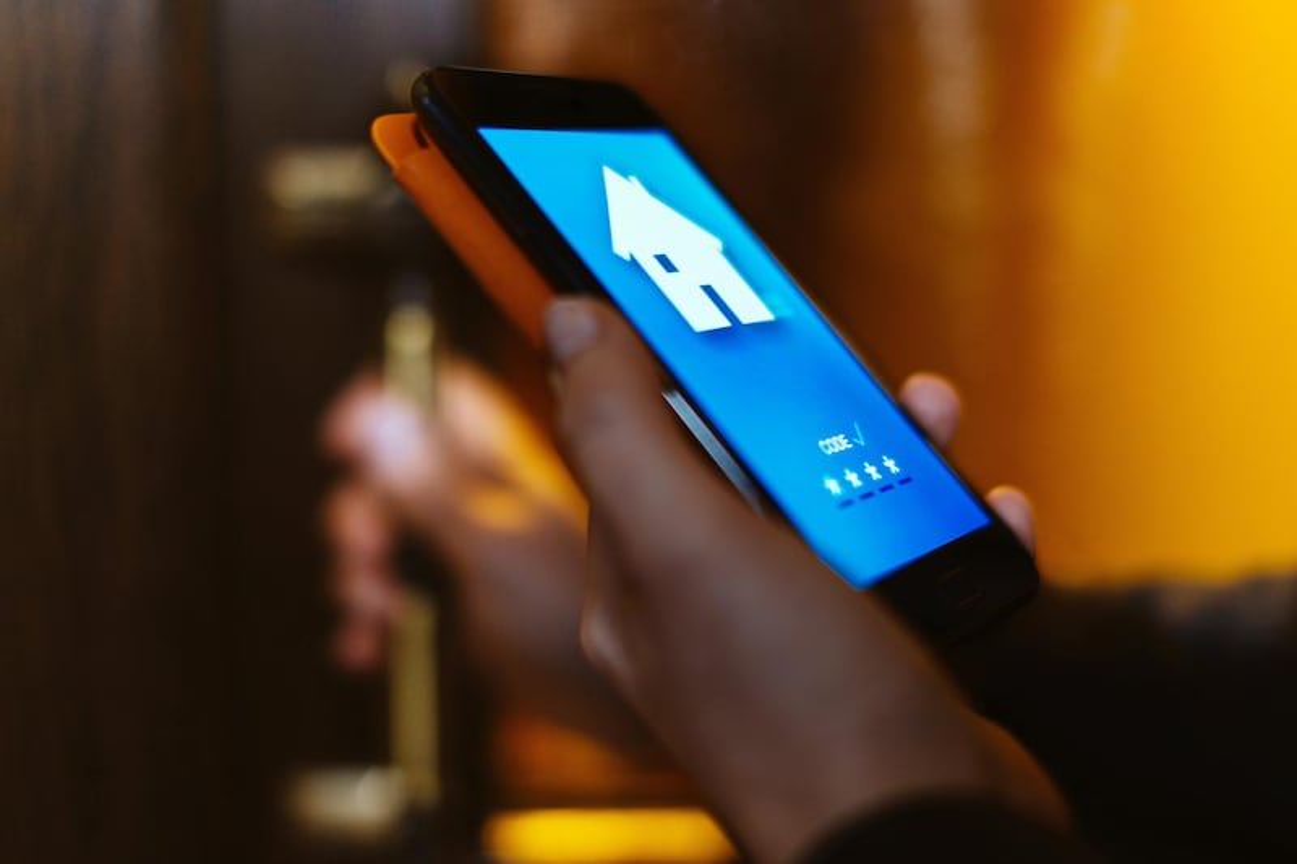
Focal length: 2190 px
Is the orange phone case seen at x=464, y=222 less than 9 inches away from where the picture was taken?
No

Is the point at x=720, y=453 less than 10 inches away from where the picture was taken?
No

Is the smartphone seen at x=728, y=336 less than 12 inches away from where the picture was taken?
No

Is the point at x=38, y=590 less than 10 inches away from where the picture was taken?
No

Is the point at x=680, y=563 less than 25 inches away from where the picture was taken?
Yes

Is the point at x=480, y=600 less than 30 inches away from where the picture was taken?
Yes

